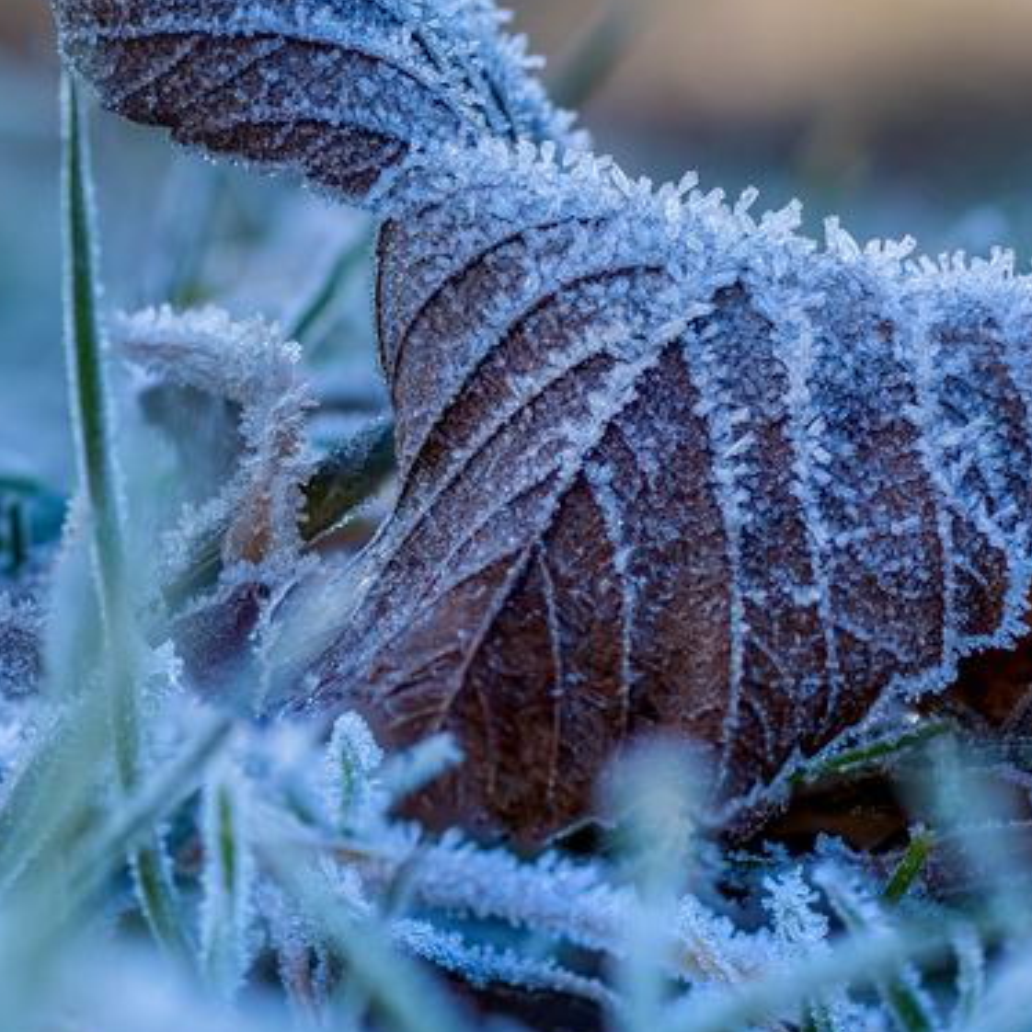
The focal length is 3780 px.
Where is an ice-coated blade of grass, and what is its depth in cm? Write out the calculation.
Location: (106, 478)
Endpoints: (64, 64), (164, 942)
Size in pixels = √((164 − 64)² + (942 − 64)²) = 884 px
Physical size ≈ 4.2 cm
Depth = focal length × physical size / size in pixels = 3780 × 4.2 / 884 = 18.0 cm
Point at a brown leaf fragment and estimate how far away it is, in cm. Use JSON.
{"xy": [636, 368], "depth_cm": 18.7}
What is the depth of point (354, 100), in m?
0.198
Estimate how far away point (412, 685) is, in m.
0.190
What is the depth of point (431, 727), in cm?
19.0
